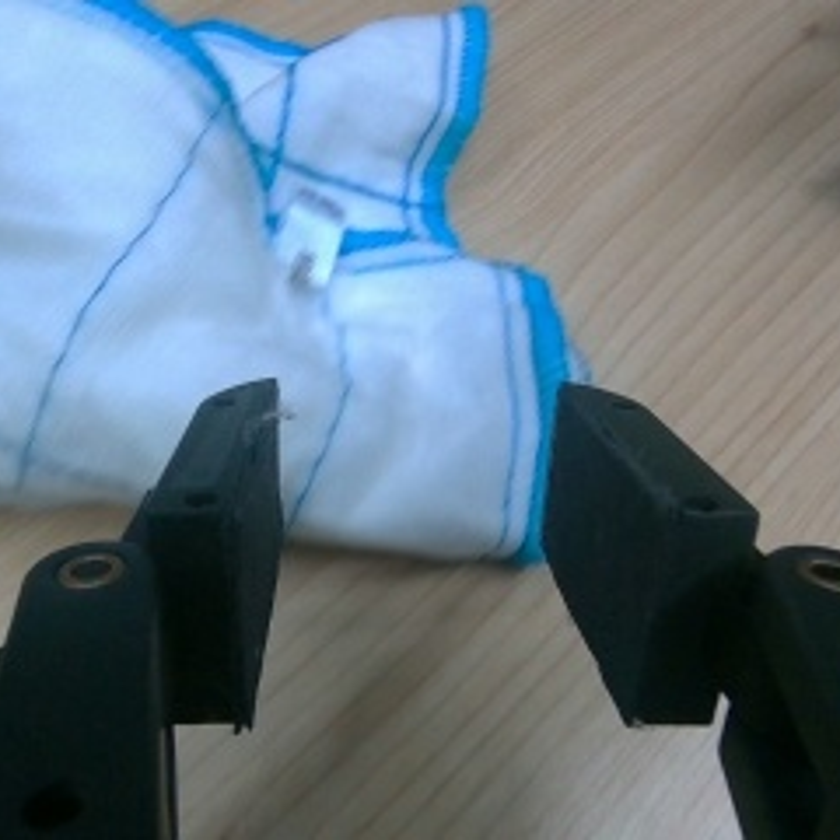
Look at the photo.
Q1. In the photo, is the small white tag further right or further left than the cloth near (82, 148)?
(A) left
(B) right
A1. B

Q2. Quick check: is the small white tag more than 3 centimetres wide?
(A) No
(B) Yes
A2. A

